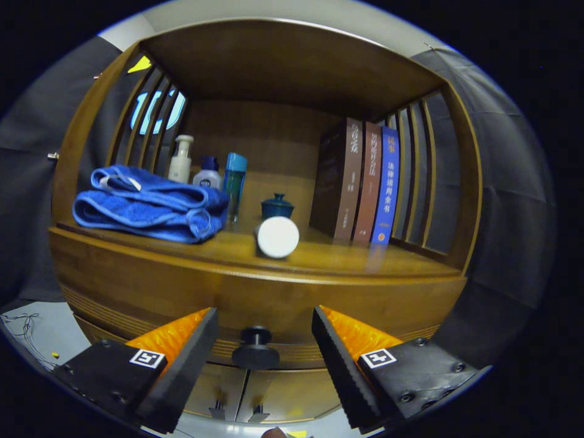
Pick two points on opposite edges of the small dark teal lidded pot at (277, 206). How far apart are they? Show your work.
Real span ~ 5.9 cm
Edge pixels: (261, 207), (291, 205)
Apparent span = sqrt((291 - 261)**2 + (207 - 205)**2) = 30 px
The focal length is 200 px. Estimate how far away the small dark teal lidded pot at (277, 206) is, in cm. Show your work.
Depth = focal length * real span / apparent span = 200 * 5.9 / 30 = 39.3 cm
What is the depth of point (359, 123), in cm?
31.3
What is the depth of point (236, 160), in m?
0.34
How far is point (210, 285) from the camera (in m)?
0.14
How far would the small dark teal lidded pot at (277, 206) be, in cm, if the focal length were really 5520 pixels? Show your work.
Depth = focal length * real span / apparent span = 5520 * 5.9 / 30 = 1085.6 cm
